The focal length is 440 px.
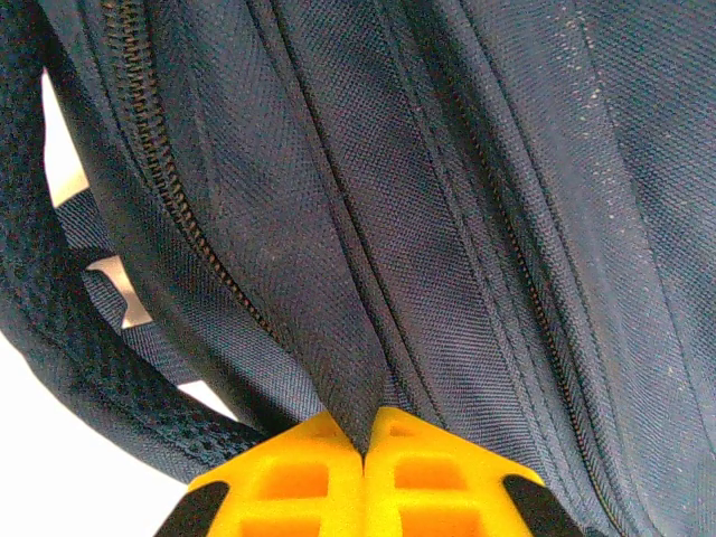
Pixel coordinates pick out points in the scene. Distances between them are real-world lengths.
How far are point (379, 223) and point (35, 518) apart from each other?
190mm

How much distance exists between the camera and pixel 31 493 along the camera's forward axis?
0.170m

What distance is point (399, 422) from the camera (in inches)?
3.25

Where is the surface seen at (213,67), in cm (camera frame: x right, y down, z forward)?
(-2.5, -3.4, 7.4)

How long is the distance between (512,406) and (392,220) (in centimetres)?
5.4

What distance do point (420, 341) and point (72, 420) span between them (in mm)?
148

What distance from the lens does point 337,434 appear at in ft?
0.256

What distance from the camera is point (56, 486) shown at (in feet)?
0.564

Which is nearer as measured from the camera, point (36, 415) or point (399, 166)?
point (399, 166)

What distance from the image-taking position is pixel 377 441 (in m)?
0.075

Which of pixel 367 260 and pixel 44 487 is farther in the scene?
pixel 44 487

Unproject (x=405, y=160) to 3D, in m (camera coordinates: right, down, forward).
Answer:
(0.009, -0.021, 0.088)

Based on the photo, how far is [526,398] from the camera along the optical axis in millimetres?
103

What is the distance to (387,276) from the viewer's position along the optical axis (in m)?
0.093

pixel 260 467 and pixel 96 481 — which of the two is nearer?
pixel 260 467

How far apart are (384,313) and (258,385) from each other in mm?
33

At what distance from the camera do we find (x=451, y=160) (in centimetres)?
8.8
